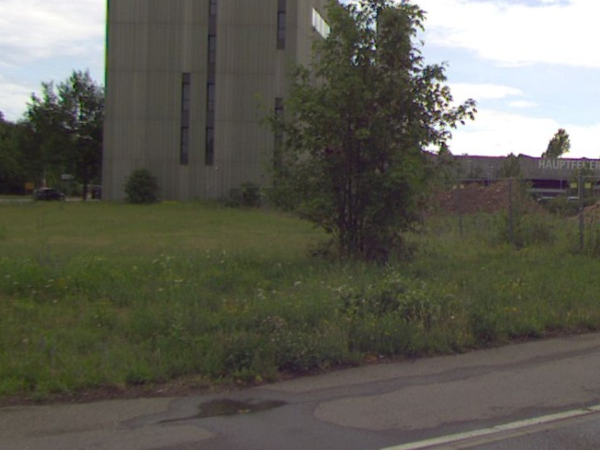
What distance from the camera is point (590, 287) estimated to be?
13.4 m

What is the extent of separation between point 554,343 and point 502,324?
1.89 ft

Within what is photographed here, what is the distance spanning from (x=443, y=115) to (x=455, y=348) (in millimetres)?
8952

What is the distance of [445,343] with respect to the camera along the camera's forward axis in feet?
28.7

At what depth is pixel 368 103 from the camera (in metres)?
17.2

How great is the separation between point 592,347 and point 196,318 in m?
3.95

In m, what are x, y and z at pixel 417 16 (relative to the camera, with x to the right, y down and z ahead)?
(2.32, -3.95, 17.32)

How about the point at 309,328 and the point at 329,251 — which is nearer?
the point at 309,328

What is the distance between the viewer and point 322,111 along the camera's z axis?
15993 mm

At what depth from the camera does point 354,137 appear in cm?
1648

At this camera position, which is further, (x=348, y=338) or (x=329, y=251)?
(x=329, y=251)

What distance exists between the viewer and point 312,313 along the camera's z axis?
29.1 feet

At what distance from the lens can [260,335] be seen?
862 centimetres

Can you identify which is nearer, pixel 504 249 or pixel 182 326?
pixel 182 326

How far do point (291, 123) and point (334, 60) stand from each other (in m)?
1.66

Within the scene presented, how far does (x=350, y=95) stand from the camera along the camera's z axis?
15997 millimetres

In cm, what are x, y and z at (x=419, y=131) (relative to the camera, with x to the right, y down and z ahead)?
(221, -165, 1620)

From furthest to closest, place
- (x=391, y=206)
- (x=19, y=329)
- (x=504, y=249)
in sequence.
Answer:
(x=504, y=249)
(x=391, y=206)
(x=19, y=329)

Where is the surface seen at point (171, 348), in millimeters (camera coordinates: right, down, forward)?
(-1065, 1006, 7915)

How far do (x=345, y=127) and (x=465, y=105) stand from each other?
2.56m

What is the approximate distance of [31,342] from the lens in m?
7.84

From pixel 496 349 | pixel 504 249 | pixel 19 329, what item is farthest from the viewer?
pixel 504 249

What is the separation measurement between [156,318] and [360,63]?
850 cm
